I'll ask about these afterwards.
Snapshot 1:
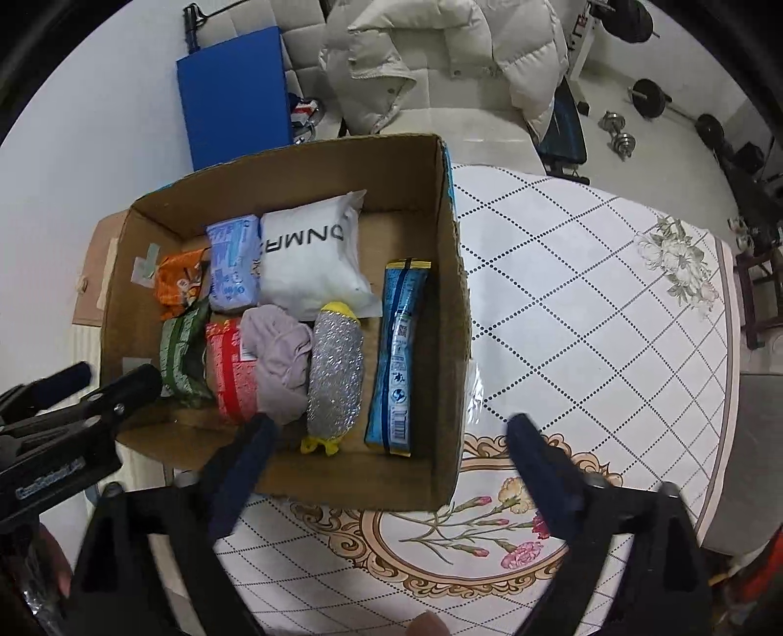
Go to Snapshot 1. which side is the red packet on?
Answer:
left
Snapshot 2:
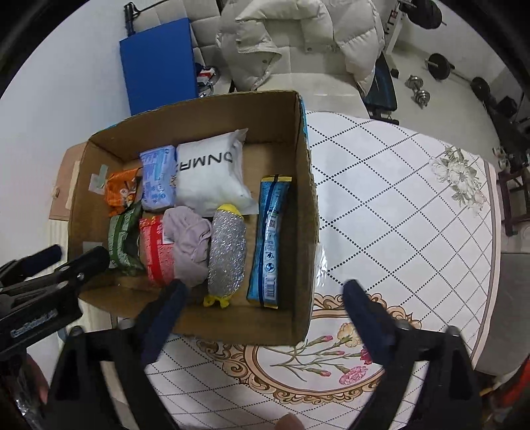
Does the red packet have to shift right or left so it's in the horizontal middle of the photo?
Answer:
right
